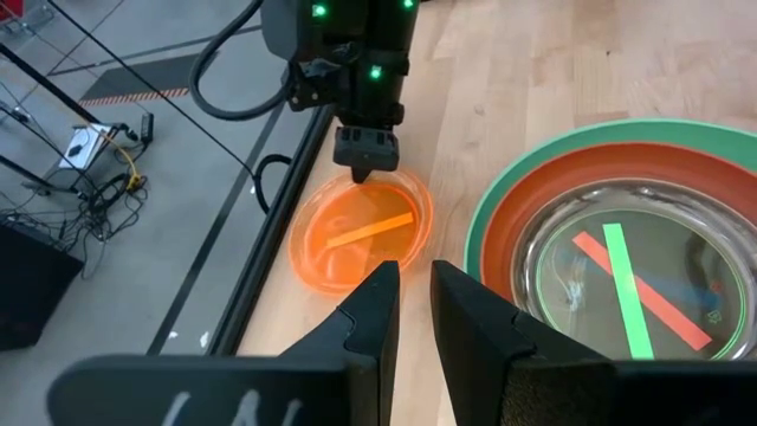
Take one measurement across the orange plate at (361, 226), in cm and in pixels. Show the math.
Physical size ~ 16.1 cm
Opposite edges: (290, 257), (429, 198)
Size in pixels = sqrt((429 - 290)**2 + (257 - 198)**2) = 151 px
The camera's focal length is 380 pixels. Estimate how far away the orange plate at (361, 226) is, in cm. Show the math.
Depth = focal length * physical size / size in pixels = 380 * 16.1 / 151 = 40.5 cm
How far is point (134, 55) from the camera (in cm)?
371.1
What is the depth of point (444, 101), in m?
0.48
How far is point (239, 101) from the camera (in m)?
2.56
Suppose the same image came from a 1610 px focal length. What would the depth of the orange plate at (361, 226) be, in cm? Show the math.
Depth = focal length * physical size / size in pixels = 1610 * 16.1 / 151 = 171.7 cm
